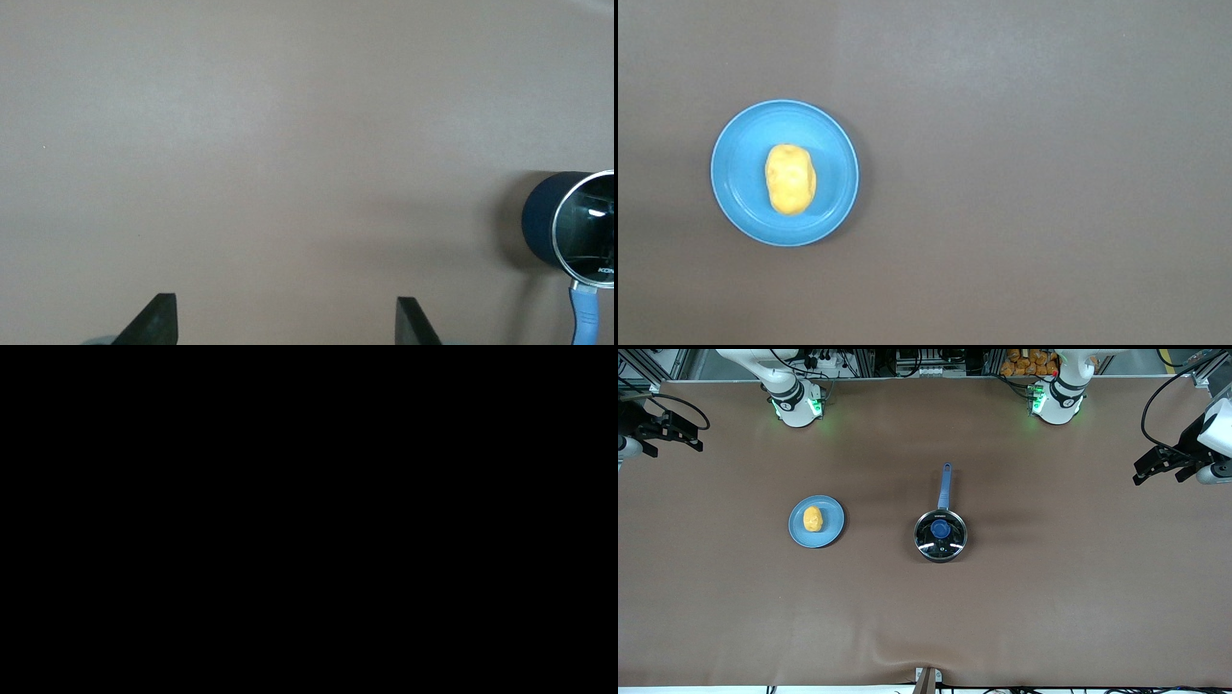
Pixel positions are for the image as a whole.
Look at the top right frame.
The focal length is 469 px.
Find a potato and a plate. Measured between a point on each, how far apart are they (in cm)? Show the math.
Potato: pixel (791, 178), depth ≈ 59.0 cm
Plate: pixel (736, 167), depth ≈ 63.7 cm
Gap in the image plane ≈ 8.4 cm
Depth gap = 63.7 - 59.0 = 4.7 cm
Straight-line distance = √(gap in the image plane² + depth gap²) = √(8.4² + 4.7²) = 9.6 cm
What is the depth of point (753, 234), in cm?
64.9
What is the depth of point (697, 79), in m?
0.620
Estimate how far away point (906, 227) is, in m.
0.652
